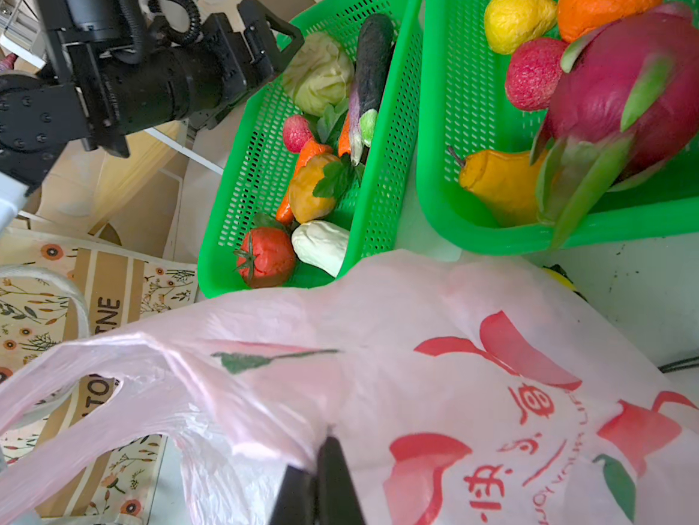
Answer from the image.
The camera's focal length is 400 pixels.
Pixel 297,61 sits 18.7 in from the camera.
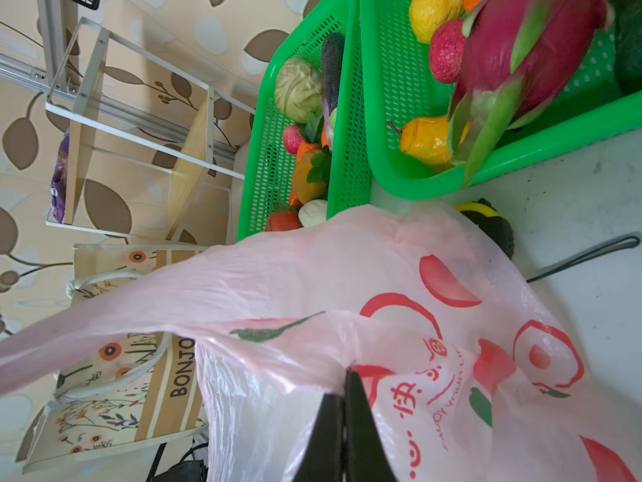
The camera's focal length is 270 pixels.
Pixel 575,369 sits 6.8 in from the camera.
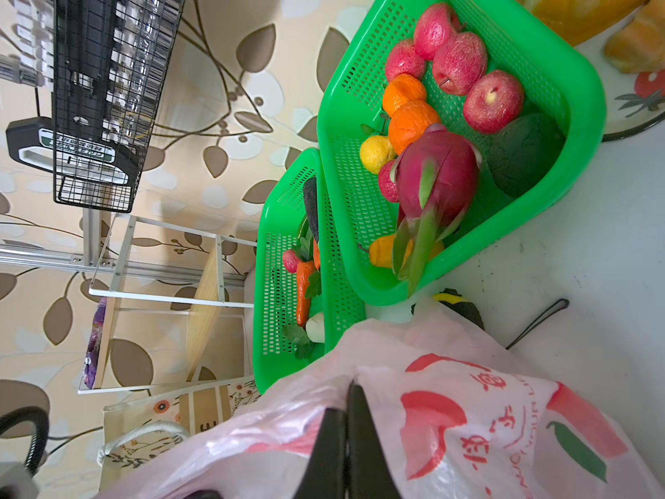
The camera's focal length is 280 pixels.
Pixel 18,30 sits 10.9 in from the camera.
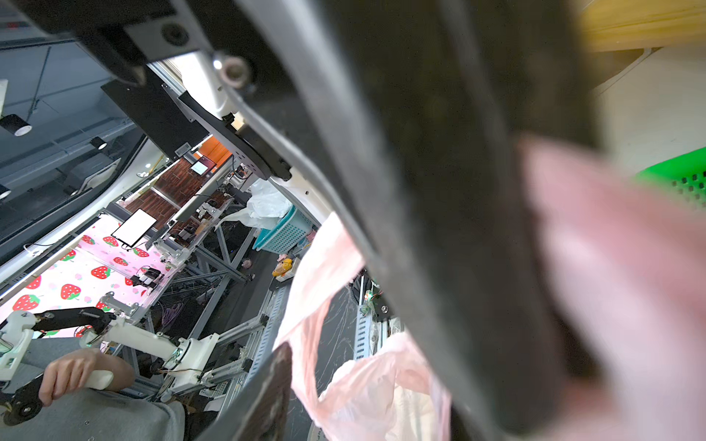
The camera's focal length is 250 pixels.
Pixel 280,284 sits 35.2 in from the camera.
